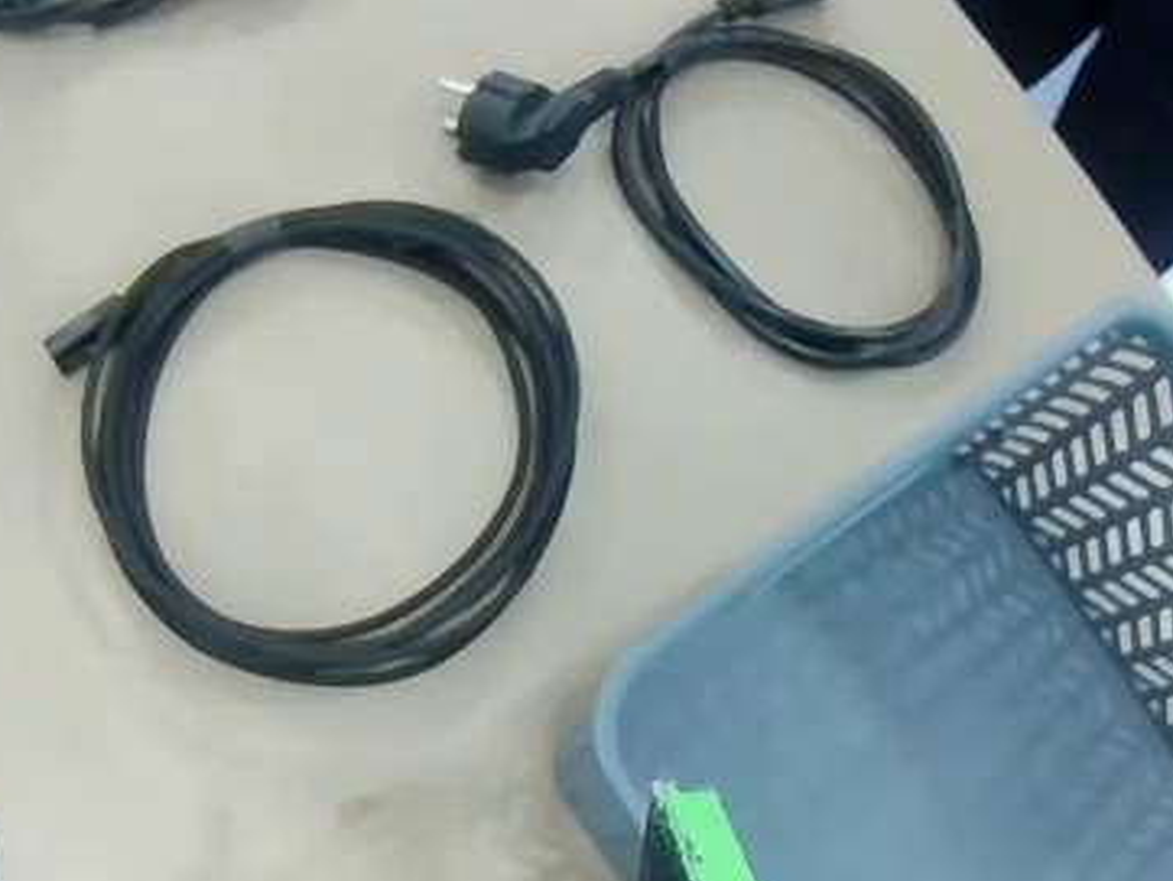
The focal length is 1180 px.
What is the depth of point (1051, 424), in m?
0.413
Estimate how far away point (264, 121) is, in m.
0.450
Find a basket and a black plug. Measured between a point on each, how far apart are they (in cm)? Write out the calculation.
Basket: at (1057, 733), depth ≈ 43.0 cm
Black plug: at (518, 125), depth ≈ 43.5 cm
Difference across the image ≈ 31.0 cm
Depth difference = 43.5 − 43.0 = 0.5 cm
Distance = √(difference across the image² + depth difference²) = √(31.0² + 0.5²) = 31.0 cm
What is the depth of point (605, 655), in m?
0.402
